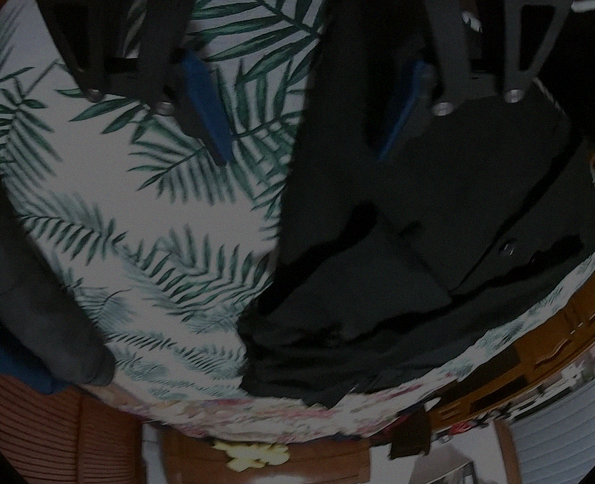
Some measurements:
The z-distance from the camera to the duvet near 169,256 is 178 millimeters.
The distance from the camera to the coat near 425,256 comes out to 179 millimeters.
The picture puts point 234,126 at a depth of 111 millimeters.
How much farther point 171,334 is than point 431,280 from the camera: 79 millimeters.
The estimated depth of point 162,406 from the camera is 508 millimeters.
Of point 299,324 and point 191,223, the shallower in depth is point 191,223.
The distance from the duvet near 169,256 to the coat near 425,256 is 189 millimeters.
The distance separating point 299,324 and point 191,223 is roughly 105 millimeters.
